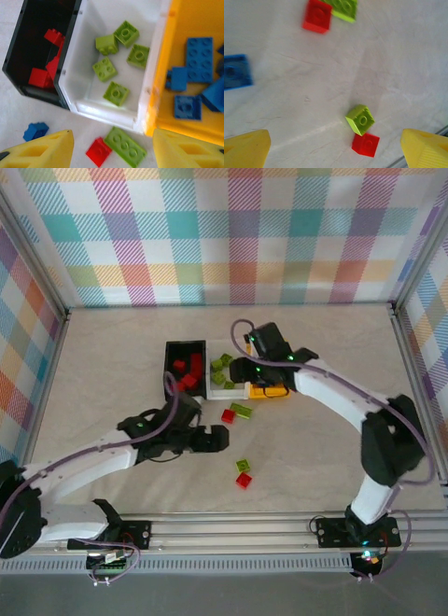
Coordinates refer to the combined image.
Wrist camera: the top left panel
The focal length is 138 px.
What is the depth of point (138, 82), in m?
0.229
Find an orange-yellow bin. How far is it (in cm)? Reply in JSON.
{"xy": [182, 21], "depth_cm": 18.7}
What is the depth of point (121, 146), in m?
0.213
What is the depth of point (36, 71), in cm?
26.3
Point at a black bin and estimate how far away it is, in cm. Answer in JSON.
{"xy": [34, 42], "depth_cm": 26.4}
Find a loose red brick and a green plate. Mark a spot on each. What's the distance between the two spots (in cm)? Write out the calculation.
Loose red brick: pixel (98, 151), depth ~ 21.3 cm
Green plate: pixel (125, 146), depth ~ 21.2 cm
Difference across the image ~ 4.2 cm
Depth difference = 21.3 - 21.2 = 0.1 cm
Straight-line distance = sqrt(difference across the image**2 + depth difference**2) = sqrt(4.2**2 + 0.1**2) = 4.2 cm
